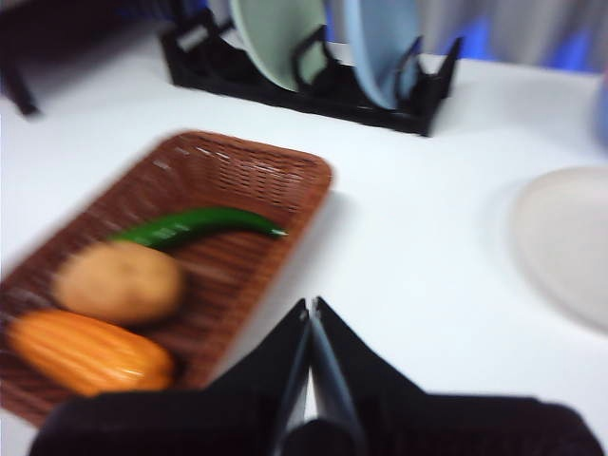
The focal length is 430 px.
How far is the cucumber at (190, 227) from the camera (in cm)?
37.8
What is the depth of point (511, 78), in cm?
66.2
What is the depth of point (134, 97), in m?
0.66
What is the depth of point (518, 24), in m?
0.66
